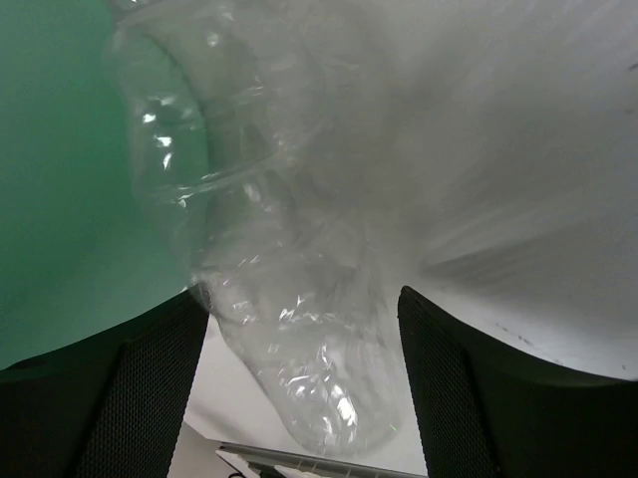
Q1. The bin at <60, 149> — depth?
A1. 11.4 cm

Q2. Estimate how far from the lens point <474, 55> is.
A2. 9.3 cm

Q3. need distance point <474, 55> to the bin at <60, 149>
A3. 11.7 cm

Q4. How far off is point <381, 341> from point <319, 148>?
A4. 11.3 cm

